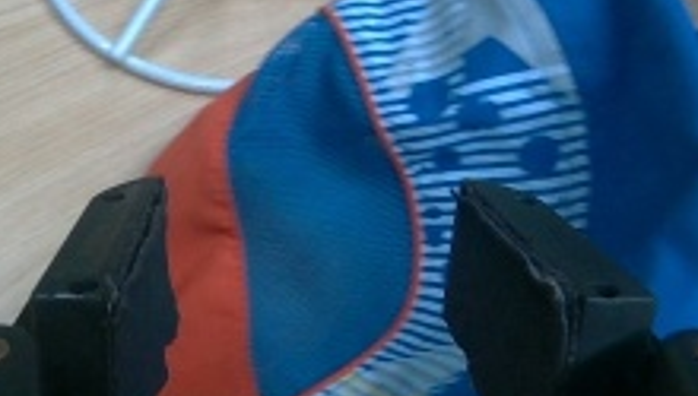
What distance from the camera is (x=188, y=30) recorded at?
0.246m

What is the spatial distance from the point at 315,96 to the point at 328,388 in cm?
7.8

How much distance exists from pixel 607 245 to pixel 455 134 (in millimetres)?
45

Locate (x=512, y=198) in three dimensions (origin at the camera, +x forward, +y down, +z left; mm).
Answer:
(101, 0, -22)

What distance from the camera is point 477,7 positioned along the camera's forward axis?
0.181 m

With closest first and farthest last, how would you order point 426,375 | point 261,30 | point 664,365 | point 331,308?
point 664,365 → point 426,375 → point 331,308 → point 261,30

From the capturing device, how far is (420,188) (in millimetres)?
184

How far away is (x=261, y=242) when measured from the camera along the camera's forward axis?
0.184m

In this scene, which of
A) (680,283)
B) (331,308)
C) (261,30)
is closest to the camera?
(680,283)

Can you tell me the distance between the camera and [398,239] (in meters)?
0.184

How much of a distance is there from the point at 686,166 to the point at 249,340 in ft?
0.340

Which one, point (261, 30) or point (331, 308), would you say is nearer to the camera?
point (331, 308)

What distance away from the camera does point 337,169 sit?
0.616 feet

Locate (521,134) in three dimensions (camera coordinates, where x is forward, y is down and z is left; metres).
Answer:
(0.178, -0.016, -0.042)

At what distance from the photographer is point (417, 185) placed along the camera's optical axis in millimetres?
184

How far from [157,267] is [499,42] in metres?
0.115

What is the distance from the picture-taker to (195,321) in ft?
0.577

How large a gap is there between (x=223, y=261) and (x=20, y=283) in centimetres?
6.0

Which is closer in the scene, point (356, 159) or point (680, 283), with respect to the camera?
point (680, 283)

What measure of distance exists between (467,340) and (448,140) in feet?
0.288

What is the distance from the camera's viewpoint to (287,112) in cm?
19.0

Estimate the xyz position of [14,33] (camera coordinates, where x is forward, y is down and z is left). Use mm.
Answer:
(225, -58, 116)

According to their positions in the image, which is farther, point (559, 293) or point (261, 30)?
point (261, 30)
